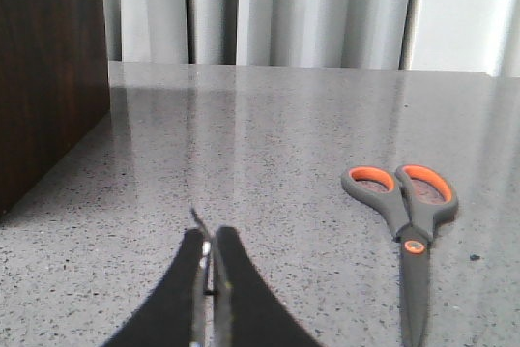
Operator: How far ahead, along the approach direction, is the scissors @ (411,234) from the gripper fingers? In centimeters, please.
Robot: 15.3 centimeters
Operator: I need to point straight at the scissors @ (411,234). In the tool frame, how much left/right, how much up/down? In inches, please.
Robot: right 4.9 inches, down 3.6 inches
